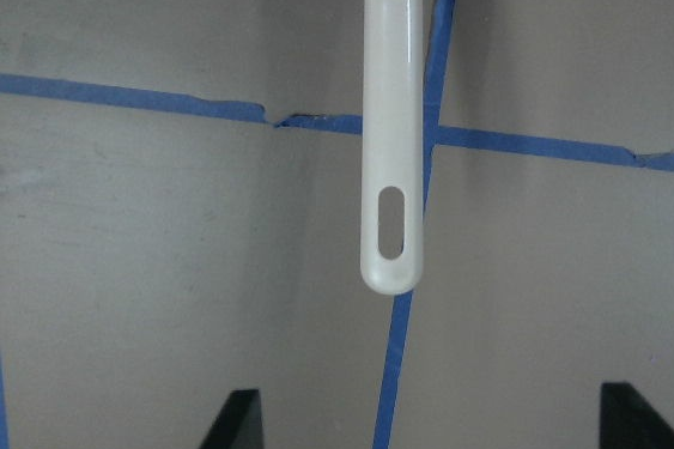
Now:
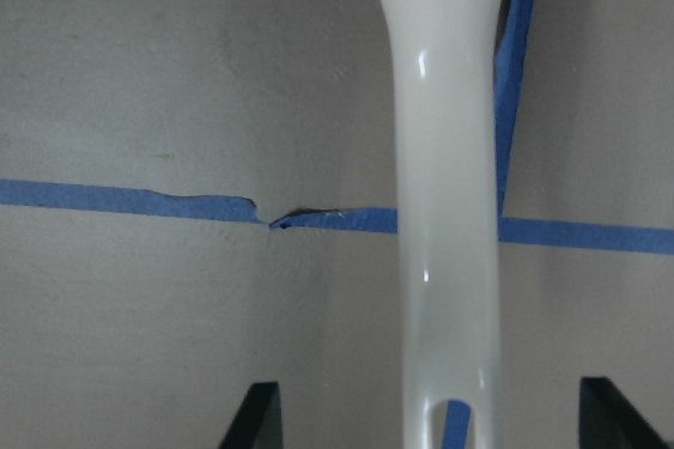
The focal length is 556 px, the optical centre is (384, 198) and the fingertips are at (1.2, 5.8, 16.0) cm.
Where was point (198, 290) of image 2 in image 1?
[217, 174]
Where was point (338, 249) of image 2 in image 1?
[321, 144]
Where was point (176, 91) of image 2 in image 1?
[216, 23]
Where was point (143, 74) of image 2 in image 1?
[194, 10]
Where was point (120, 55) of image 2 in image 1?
out of view
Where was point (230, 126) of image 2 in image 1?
[251, 50]
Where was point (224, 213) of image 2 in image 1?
[241, 115]
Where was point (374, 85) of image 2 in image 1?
[353, 25]
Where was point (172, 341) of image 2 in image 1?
[195, 217]
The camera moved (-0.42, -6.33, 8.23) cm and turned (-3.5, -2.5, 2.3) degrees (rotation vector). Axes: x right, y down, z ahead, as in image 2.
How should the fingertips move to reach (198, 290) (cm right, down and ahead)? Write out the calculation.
In image 1: (217, 174)
Lens distortion: small
Corrected for the turn = (217, 174) rotated by (3.5, 2.5, -2.3) degrees = (241, 147)
Shift in y = 147 - 290 = -143 px
Pixels from centre = 147 - 198 = -51 px
Depth = (focal length * move down - pixels from centre * move ahead) / shift = (556 * (-6.33) - (-51) * 8.23) / (-143) = (-3519.48 - (-419.73)) / (-143) = -3099.75 / (-143) = 21.7 cm
Right of the camera = (x - centre x) * depth / focal length = (198 - 384) * 21.7 / 556 = -7.3 cm
Down from the camera = (y - centre y) * depth / focal length = (290 - 198) * 21.7 / 556 = 3.6 cm
From the fingertips = (right, down, depth) - fingertips = (-7.3, 3.6, 21.7) - (1.2, 5.8, 16.0) = (-8.5, -2.2, 5.7) cm
Would the fingertips close on that exact spot? no
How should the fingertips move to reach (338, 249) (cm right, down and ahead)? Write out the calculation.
In image 1: (321, 144)
Lens distortion: small
Corrected for the turn = (321, 144) rotated by (3.5, 2.5, -2.3) degrees = (342, 112)
Shift in y = 112 - 249 = -137 px
Pixels from centre = 112 - 198 = -86 px
Depth = (focal length * move down - pixels from centre * move ahead) / shift = (556 * (-6.33) - (-86) * 8.23) / (-137) = (-3519.48 - (-707.78)) / (-137) = -2811.7 / (-137) = 20.5 cm
Right of the camera = (x - centre x) * depth / focal length = (338 - 384) * 20.5 / 556 = -1.7 cm
Down from the camera = (y - centre y) * depth / focal length = (249 - 198) * 20.5 / 556 = 1.9 cm
From the fingertips = (right, down, depth) - fingertips = (-1.7, 1.9, 20.5) - (1.2, 5.8, 16.0) = (-2.9, -3.9, 4.5) cm
Would the fingertips close on that exact spot? no
